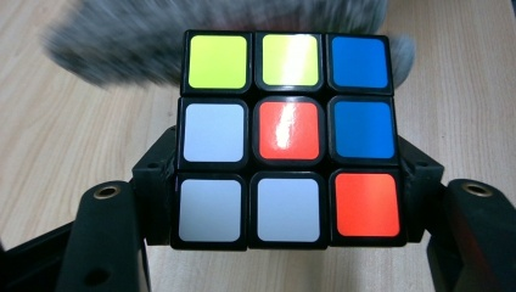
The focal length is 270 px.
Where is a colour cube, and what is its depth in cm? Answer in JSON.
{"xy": [289, 178], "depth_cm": 6.7}
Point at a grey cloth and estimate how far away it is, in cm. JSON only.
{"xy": [115, 40], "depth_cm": 9.3}
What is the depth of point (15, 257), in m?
0.060
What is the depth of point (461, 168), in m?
0.150
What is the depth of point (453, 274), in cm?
6.0
